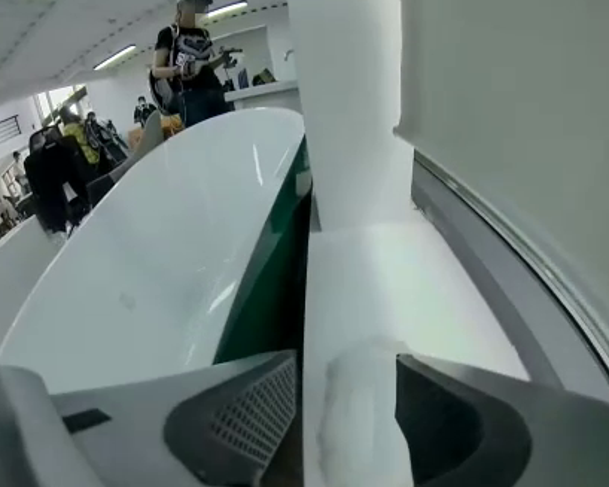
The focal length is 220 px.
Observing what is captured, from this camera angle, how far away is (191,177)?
0.823 m

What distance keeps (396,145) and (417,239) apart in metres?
0.181

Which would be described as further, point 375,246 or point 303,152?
point 303,152

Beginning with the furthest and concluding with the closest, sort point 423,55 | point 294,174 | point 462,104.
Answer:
point 294,174
point 423,55
point 462,104

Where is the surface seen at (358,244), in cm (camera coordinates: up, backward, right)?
(-0.3, -41.4, 10.0)

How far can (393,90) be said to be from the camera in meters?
0.321

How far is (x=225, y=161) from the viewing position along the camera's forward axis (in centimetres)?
83.9

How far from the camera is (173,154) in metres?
0.808

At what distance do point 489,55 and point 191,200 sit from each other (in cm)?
89.9

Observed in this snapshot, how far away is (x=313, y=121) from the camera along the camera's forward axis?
37.1cm

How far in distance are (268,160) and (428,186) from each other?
0.559 metres

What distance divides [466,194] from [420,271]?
0.715 feet

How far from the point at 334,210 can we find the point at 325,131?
155mm

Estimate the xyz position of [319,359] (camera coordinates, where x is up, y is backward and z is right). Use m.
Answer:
(-0.145, -0.264, 0.015)

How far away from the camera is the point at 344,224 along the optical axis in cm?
46.0

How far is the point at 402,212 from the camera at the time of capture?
1.408 feet

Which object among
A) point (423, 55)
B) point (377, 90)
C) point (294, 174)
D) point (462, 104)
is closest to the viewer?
point (462, 104)

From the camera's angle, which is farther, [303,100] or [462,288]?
[303,100]

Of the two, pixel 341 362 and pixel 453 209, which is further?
pixel 453 209

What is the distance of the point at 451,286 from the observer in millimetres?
281

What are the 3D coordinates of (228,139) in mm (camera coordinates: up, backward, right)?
(403, -839, -307)

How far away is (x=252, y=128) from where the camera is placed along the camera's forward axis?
81.7 cm

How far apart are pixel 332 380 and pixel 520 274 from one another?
279 millimetres
